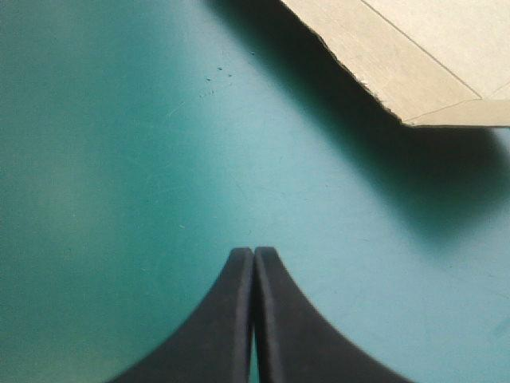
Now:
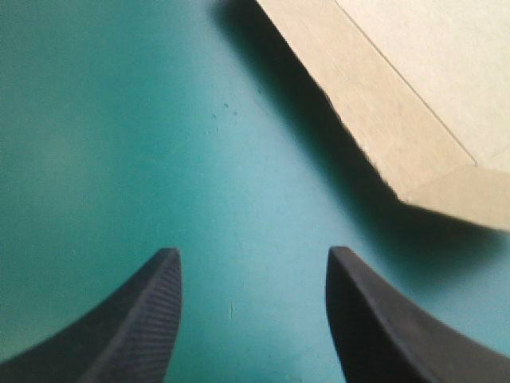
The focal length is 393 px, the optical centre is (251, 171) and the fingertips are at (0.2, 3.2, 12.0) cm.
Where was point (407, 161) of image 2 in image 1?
[409, 93]
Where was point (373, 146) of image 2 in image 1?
[372, 79]
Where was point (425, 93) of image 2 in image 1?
[420, 39]
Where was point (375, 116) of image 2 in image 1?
[372, 55]
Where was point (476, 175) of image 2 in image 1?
[482, 103]
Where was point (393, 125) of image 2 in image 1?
[391, 63]
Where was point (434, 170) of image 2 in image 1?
[438, 102]
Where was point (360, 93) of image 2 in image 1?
[354, 37]
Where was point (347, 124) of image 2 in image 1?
[343, 62]
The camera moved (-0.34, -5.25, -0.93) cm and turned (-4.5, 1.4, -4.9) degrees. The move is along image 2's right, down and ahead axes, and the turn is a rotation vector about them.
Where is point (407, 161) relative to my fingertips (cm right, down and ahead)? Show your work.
Same point in image 1: (409, 93)
Lens distortion: small
Corrected for the turn = (409, 93) rotated by (4.5, -1.4, 4.9) degrees = (408, 75)
Disparity in y = 75 - 161 = -86 px
Pixels from centre = 75 - 171 = -96 px
Depth = (focal length * move down - pixels from centre * move ahead) / disparity = (393 * (-5.25) - (-96) * (-0.93)) / (-86) = (-2063.25 - 89.28) / (-86) = -2152.53 / (-86) = 25.0 cm
Right of the camera = (x - centre x) * depth / focal length = (407 - 251) * 25.0 / 393 = 9.9 cm
Down from the camera = (y - centre y) * depth / focal length = (161 - 171) * 25.0 / 393 = -0.6 cm
From the fingertips = (right, down, depth) - fingertips = (9.9, -0.6, 25.0) - (0.2, 3.2, 12.0) = (9.7, -3.8, 13.0) cm
Would the fingertips close on that exact spot? no
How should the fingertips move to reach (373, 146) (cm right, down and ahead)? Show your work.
Same point in image 1: (372, 79)
Lens distortion: small
Corrected for the turn = (372, 79) rotated by (4.5, -1.4, 4.9) degrees = (373, 57)
Disparity in y = 57 - 146 = -89 px
Pixels from centre = 57 - 171 = -114 px
Depth = (focal length * move down - pixels from centre * move ahead) / disparity = (393 * (-5.25) - (-114) * (-0.93)) / (-89) = (-2063.25 - 106.02) / (-89) = -2169.27 / (-89) = 24.4 cm
Right of the camera = (x - centre x) * depth / focal length = (373 - 251) * 24.4 / 393 = 7.6 cm
Down from the camera = (y - centre y) * depth / focal length = (146 - 171) * 24.4 / 393 = -1.6 cm
From the fingertips = (right, down, depth) - fingertips = (7.6, -1.6, 24.4) - (0.2, 3.2, 12.0) = (7.4, -4.8, 12.4) cm
Would the fingertips close on that exact spot? no
